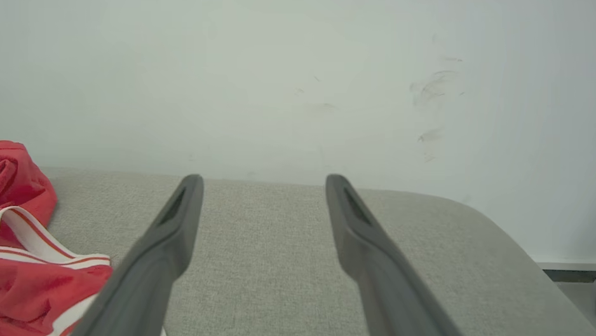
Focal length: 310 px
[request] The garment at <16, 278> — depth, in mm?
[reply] Roughly 190 mm.
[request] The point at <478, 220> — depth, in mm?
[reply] Roughly 446 mm.
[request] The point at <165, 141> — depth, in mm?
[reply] Roughly 622 mm.
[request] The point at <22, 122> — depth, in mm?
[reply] Roughly 586 mm.
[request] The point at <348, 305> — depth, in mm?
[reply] Roughly 277 mm.
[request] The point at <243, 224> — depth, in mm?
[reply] Roughly 353 mm.
